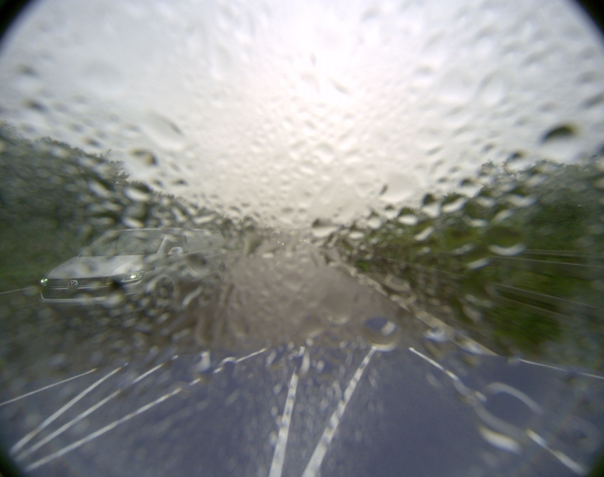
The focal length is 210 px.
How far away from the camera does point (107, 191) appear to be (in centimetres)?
2091

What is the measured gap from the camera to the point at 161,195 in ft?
93.3

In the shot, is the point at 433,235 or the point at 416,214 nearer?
the point at 433,235

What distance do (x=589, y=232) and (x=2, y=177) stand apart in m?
48.3

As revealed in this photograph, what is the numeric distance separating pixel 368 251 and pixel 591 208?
2826cm

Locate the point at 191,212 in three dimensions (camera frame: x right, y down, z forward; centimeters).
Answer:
(-2047, -514, 3883)

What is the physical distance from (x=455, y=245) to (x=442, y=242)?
0.93 metres

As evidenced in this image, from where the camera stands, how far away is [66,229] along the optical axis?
712 inches

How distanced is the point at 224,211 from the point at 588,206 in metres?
60.0

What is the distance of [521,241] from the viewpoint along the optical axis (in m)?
5.44

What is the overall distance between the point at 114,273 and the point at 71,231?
22.1 metres

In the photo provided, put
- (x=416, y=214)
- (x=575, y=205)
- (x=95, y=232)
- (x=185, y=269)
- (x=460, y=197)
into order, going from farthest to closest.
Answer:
(x=416, y=214)
(x=460, y=197)
(x=575, y=205)
(x=95, y=232)
(x=185, y=269)

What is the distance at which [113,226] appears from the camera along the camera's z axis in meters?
23.1

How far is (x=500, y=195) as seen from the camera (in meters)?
32.3

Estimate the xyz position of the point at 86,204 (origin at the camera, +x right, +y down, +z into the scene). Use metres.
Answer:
(-18.52, -3.12, 18.14)

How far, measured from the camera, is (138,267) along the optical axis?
4297 millimetres

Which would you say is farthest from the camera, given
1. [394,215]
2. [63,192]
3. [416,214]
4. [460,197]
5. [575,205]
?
[394,215]

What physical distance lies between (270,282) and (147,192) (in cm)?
2961

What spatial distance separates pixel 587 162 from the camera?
26817mm

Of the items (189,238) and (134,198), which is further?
(134,198)

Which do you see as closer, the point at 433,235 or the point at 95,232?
the point at 433,235

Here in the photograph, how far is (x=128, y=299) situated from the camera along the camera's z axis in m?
3.93

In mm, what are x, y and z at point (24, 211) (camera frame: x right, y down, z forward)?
(-22396, -2365, 17049)
